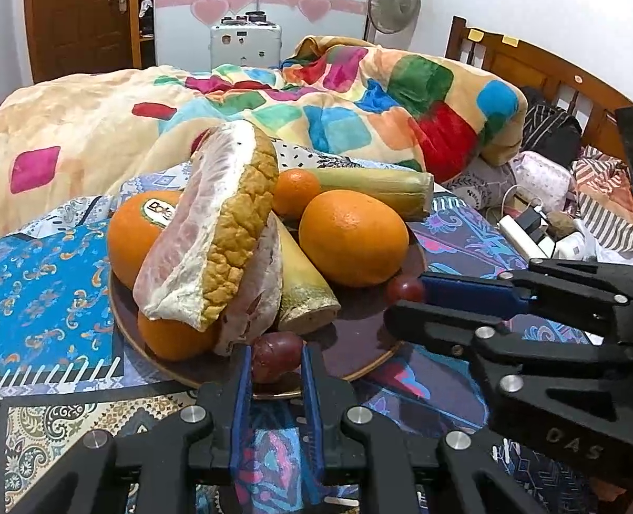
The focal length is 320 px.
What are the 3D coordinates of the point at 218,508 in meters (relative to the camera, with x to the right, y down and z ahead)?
(-0.037, 0.103, 0.098)

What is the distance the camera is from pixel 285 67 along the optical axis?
0.953 metres

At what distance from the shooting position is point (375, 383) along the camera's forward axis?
153 millimetres

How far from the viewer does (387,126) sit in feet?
1.797

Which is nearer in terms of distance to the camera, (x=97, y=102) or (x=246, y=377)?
(x=246, y=377)

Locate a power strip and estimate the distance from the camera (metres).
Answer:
[536,243], 0.562 metres

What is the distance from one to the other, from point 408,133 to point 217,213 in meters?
0.532

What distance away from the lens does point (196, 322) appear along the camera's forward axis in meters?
0.102

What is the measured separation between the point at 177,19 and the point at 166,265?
1.985 metres

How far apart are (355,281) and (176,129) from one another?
0.346 metres

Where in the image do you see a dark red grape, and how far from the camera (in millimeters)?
(277,350), 121 millimeters

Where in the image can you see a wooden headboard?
(536, 64)

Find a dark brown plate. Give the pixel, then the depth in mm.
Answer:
(357, 348), 152 mm

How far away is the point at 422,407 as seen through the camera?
0.144 m

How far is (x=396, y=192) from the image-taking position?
0.198 metres

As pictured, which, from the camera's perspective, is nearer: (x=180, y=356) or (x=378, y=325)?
(x=180, y=356)

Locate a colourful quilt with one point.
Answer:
(226, 106)

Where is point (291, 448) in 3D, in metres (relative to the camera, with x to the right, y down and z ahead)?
(-0.009, 0.084, 0.124)

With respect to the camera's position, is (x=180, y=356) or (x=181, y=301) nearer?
(x=181, y=301)

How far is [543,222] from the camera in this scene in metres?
0.598

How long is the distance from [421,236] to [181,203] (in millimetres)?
189

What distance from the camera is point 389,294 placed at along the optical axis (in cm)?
14.9
